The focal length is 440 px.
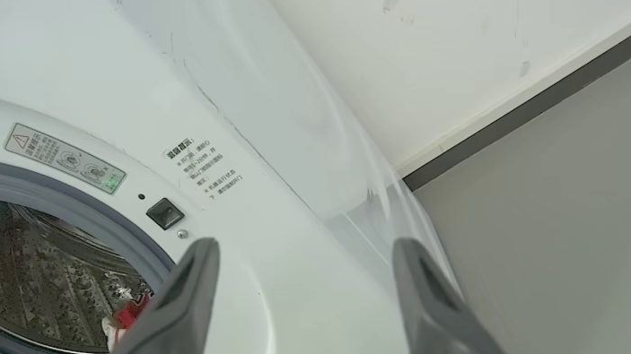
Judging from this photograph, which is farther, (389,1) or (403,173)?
(403,173)

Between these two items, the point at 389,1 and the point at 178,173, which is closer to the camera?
the point at 178,173

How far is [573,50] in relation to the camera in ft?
2.85

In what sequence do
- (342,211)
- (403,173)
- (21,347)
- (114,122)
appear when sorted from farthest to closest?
(403,173)
(21,347)
(342,211)
(114,122)

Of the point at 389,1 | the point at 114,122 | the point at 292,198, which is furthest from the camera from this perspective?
the point at 389,1

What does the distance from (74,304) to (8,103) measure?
1.853 ft

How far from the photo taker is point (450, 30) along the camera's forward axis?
85.7 cm

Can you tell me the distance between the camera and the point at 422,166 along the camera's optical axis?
3.257ft

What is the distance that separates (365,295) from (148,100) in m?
0.23

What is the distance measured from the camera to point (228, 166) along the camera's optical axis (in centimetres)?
30.3

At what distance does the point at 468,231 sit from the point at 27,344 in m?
0.73

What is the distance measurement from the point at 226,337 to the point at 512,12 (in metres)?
0.76

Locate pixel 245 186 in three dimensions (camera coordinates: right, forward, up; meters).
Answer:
(-0.050, 0.312, -0.007)

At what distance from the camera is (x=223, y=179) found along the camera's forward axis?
0.31 metres

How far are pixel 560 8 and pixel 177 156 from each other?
31.87 inches

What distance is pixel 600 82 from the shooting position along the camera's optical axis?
892 mm

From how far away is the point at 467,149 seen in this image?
97.5 centimetres

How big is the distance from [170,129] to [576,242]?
621 millimetres

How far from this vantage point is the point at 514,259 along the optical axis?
27.86 inches

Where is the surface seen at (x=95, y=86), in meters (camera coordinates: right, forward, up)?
(-0.135, 0.273, 0.056)

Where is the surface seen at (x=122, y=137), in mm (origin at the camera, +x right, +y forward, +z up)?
(-127, 291, 26)

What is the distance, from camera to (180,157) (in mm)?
299
